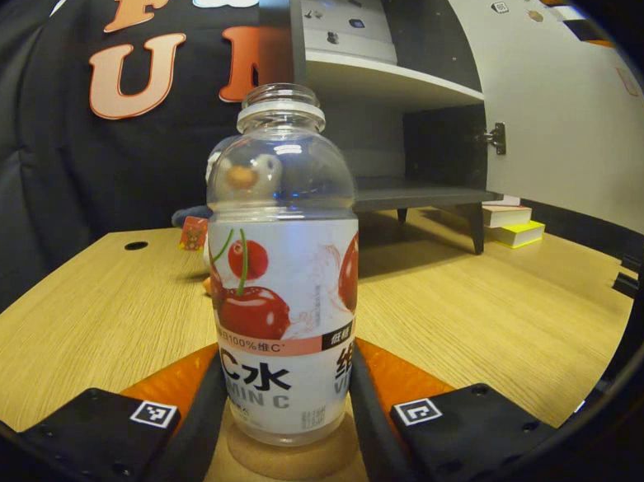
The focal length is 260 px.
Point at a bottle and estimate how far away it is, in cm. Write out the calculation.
Position in the image: (280, 196)
Edges: (210, 264), (357, 264)
Span in the image = 357 - 210 = 147 px
Real span ≈ 5.6 cm
Depth = focal length × real span / span in the image = 260 × 5.6 / 147 = 9.9 cm
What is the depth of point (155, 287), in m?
0.351
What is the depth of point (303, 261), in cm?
8.5
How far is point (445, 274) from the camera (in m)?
0.339
